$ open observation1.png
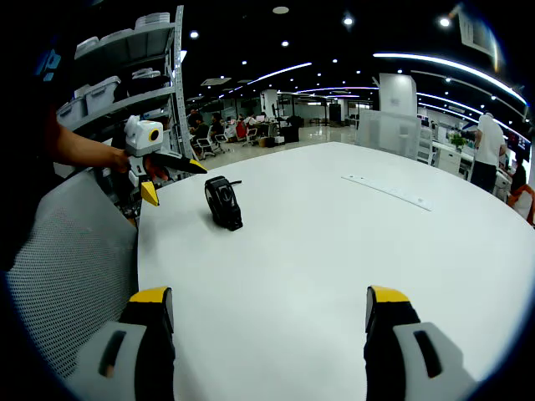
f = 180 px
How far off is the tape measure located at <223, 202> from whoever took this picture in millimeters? about 317 millimetres
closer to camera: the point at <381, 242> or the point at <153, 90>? the point at <381, 242>
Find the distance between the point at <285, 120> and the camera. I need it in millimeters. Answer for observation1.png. about 5095 millimetres
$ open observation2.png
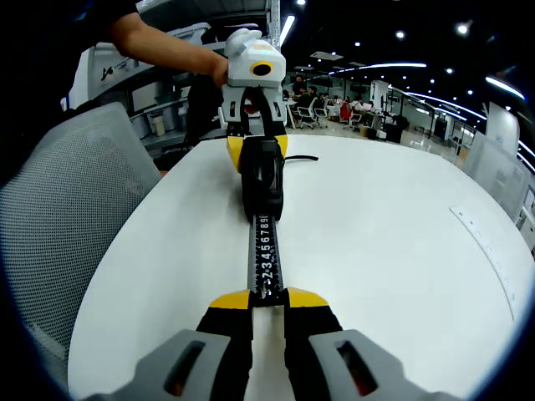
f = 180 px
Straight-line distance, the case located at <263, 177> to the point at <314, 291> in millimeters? about 119 millimetres
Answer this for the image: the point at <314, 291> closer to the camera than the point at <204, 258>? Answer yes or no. yes
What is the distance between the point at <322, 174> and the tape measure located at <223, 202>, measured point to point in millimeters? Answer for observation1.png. about 356 millimetres
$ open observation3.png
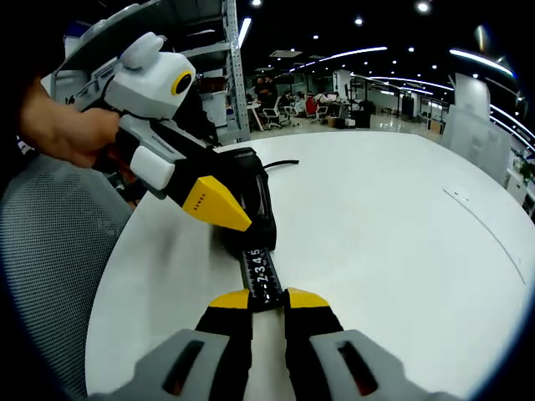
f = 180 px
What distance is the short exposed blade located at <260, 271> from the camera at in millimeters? about 127 millimetres
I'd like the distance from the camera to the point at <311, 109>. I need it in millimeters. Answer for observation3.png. about 4408 millimetres
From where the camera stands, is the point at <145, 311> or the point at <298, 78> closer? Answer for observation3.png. the point at <145, 311>
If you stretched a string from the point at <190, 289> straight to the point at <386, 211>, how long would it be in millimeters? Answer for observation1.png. about 398 millimetres
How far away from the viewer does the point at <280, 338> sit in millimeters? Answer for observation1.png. about 147 millimetres
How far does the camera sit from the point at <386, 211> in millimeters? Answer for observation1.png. about 330 millimetres
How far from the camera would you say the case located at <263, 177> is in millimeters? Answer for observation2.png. about 179 millimetres
